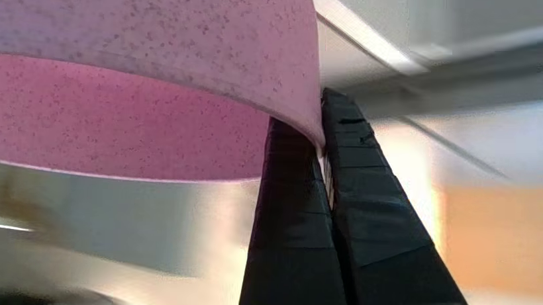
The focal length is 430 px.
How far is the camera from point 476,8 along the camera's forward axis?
1.887 feet

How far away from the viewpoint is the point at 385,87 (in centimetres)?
73.1

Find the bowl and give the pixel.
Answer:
[77,1]

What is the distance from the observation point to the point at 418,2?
2.101 feet

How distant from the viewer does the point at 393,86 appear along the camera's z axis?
0.721 m

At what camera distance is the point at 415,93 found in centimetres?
69.5

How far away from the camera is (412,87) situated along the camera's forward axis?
0.698 m

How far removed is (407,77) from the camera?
700mm
